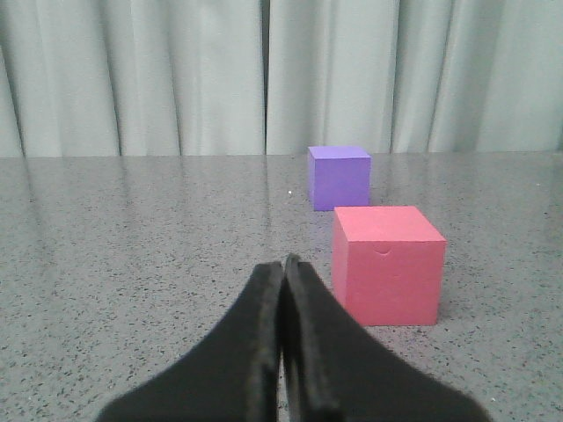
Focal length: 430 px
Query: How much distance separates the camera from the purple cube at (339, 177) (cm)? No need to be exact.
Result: roughly 46 centimeters
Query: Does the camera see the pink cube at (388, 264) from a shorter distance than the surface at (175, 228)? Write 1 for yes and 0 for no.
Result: 1
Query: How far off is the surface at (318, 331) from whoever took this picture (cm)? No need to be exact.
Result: roughly 8 centimeters
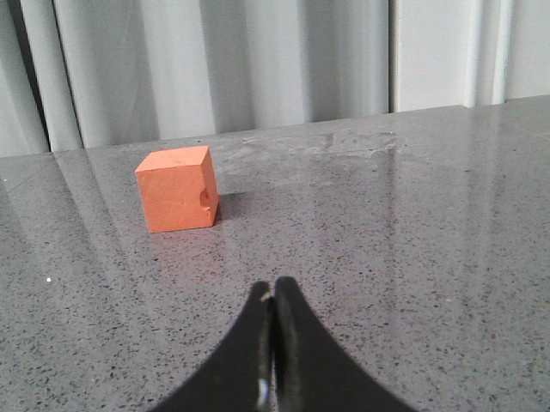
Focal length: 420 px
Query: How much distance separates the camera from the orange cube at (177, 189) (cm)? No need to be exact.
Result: roughly 38 centimeters
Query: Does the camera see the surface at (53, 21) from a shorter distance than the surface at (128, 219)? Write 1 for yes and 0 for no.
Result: 0
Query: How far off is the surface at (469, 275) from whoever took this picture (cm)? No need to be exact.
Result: roughly 28 centimeters
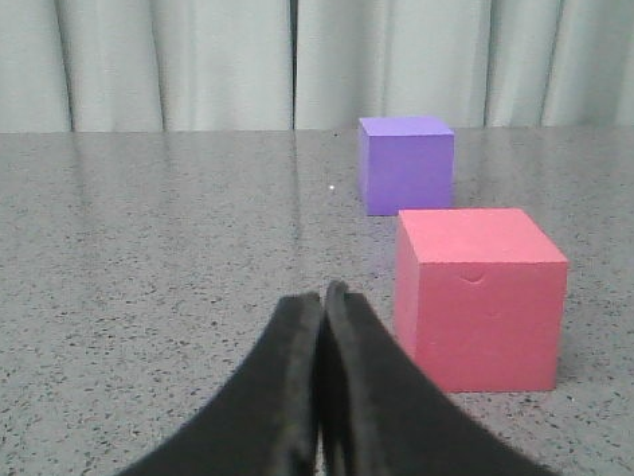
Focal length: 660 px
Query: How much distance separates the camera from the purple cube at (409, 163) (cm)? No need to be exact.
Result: roughly 46 centimeters
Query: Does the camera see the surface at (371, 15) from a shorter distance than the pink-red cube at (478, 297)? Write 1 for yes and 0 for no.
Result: 0
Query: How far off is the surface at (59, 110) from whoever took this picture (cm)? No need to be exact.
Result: roughly 71 centimeters
